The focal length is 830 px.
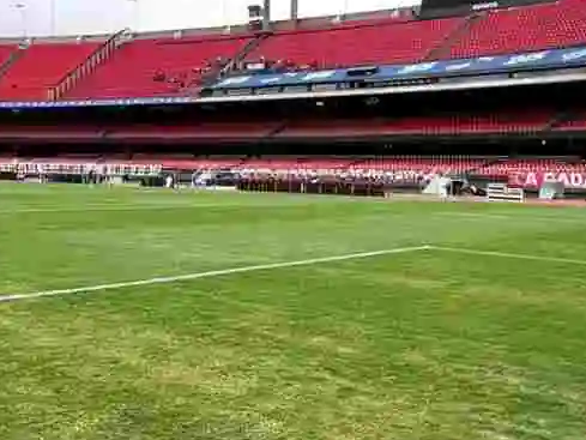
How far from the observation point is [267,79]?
4682cm

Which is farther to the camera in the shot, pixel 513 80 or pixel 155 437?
pixel 513 80

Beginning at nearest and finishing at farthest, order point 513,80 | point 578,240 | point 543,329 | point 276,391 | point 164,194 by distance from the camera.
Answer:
point 276,391
point 543,329
point 578,240
point 164,194
point 513,80

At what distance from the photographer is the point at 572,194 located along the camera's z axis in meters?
32.8

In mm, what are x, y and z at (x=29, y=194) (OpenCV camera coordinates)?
(-7805, -778, 23811)

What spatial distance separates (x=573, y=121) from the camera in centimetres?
3849

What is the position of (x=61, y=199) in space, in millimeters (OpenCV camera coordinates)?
(-6172, -568, 21571)

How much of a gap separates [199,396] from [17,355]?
1.26 metres

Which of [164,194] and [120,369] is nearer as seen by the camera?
[120,369]

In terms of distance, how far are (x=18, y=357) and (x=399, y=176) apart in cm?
3330

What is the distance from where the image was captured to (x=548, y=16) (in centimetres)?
4443

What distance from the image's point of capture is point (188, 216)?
55.6 feet

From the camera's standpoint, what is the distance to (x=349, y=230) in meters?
14.6

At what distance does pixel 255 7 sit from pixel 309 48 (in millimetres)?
9440

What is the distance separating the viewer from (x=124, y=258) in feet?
31.1

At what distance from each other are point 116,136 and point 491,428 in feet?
159

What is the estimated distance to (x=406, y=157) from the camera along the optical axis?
41.9 meters

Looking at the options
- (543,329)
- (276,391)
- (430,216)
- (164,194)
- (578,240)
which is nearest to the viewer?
(276,391)

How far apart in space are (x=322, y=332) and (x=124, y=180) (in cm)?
3712

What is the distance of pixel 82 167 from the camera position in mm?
44300

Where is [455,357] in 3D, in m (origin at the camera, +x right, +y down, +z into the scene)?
(0.98, 0.85, 5.26)

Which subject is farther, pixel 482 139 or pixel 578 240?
pixel 482 139

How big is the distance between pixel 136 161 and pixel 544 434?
150ft
